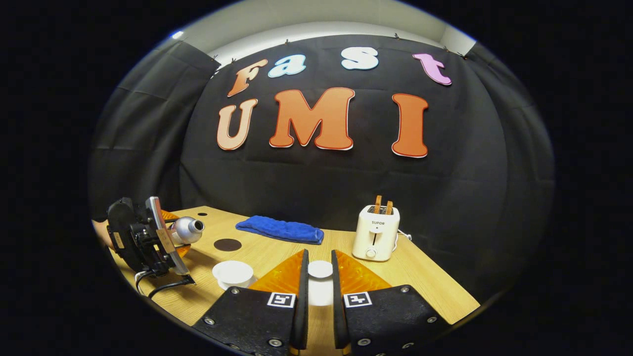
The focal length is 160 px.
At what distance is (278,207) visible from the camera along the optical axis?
2.336 ft

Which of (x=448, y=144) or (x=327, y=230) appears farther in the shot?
(x=327, y=230)

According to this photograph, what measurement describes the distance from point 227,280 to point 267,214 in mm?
535

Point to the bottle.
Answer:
(187, 230)

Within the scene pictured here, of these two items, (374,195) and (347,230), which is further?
(347,230)

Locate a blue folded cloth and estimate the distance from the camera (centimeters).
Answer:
(280,230), 58.5 centimeters

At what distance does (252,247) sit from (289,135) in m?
0.53

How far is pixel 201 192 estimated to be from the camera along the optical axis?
2.641 feet

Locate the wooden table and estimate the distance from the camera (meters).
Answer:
[421, 277], 0.272 meters

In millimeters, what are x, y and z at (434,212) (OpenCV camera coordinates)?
(479, 145, 510)

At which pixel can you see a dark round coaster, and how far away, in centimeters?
(228, 244), 43.2 centimeters

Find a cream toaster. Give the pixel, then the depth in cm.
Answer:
(376, 232), 37.9 cm

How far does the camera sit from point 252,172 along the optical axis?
72.7cm

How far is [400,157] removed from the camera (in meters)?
0.53

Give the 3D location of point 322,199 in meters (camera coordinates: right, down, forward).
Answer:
(0.016, 0.084, 0.659)

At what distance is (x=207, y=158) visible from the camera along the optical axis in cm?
78.6

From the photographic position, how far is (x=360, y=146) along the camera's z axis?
57.5cm

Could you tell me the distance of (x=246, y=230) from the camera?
1.894 feet

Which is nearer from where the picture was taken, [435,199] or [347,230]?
[435,199]

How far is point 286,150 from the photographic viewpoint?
0.67 meters

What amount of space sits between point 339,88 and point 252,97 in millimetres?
492

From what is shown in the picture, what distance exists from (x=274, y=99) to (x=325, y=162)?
1.494 ft

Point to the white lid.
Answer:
(320, 270)
